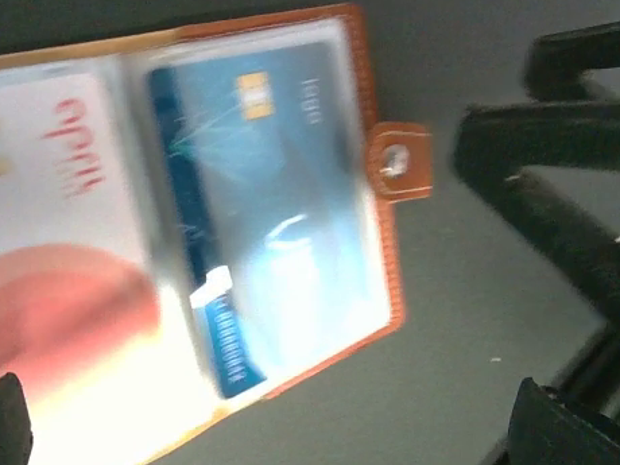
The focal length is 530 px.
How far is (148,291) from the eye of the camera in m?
0.121

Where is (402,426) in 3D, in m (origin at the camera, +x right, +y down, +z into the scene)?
(0.033, 0.070, 0.194)

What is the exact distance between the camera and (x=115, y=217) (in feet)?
0.373

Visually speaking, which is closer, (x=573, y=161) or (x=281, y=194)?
(x=573, y=161)

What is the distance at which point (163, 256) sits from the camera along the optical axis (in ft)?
0.400

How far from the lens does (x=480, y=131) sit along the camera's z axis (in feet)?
0.374

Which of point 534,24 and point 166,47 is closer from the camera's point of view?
point 166,47

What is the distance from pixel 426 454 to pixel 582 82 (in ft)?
0.458

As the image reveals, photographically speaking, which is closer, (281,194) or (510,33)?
(281,194)

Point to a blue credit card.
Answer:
(279, 200)

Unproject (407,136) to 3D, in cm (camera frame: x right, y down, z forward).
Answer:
(2.7, -2.7, 15.1)

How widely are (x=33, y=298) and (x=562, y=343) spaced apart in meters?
0.226

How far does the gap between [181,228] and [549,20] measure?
0.562 feet

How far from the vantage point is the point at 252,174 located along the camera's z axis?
13.3 centimetres

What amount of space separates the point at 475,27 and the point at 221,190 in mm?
116

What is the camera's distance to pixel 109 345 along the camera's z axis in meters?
0.117

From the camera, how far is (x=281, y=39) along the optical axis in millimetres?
134

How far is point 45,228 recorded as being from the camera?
106 mm
